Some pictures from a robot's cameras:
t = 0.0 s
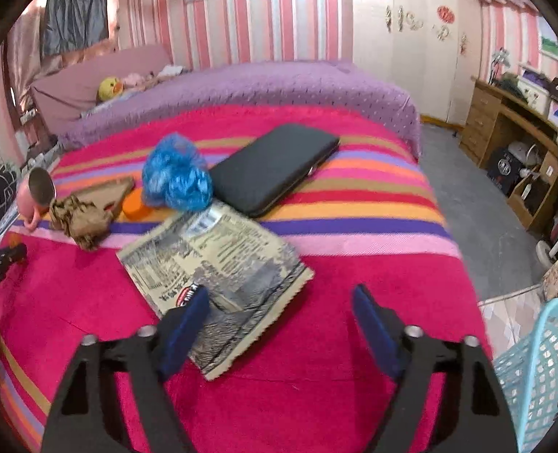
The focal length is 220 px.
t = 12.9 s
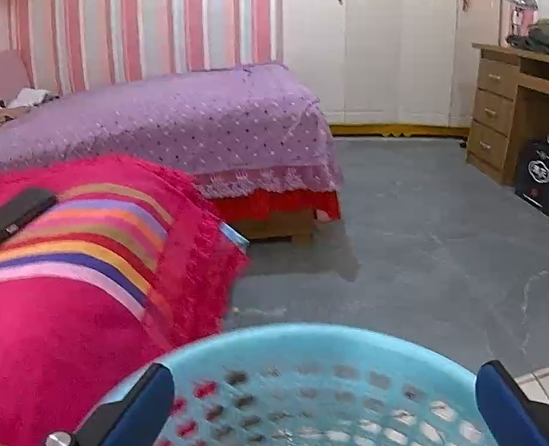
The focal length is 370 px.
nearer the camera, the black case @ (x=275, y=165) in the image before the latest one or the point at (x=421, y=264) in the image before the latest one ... The point at (x=421, y=264) in the image before the latest one
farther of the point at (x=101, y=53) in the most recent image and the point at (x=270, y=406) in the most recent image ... The point at (x=101, y=53) in the most recent image
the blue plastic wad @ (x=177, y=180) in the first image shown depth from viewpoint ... 164 millimetres
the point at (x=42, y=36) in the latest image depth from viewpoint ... 2415 millimetres
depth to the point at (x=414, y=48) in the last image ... 2165 millimetres
